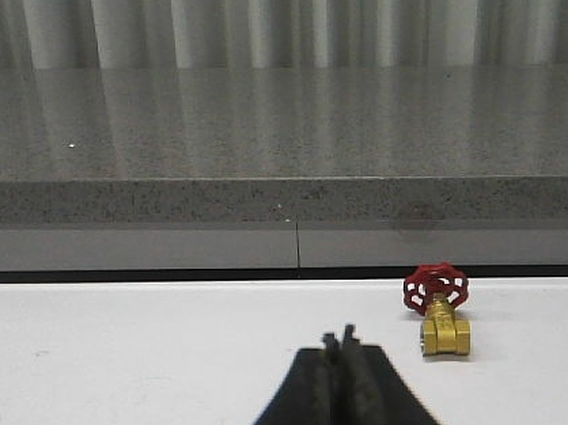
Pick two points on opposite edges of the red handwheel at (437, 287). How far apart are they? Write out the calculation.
Real size ≈ 4.8 cm
Opposite edges: (404, 291), (466, 284)
Apparent size = √((466 - 404)² + (291 - 284)²) = 62 px
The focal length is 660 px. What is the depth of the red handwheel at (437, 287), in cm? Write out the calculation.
Depth = focal length · real size / apparent size = 660 · 4.8 / 62 = 51.1 cm
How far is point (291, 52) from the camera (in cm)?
114.1
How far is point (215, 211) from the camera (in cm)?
57.7
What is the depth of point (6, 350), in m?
0.501
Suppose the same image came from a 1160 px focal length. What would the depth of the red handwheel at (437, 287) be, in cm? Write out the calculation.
Depth = focal length · real size / apparent size = 1160 · 4.8 / 62 = 89.8 cm
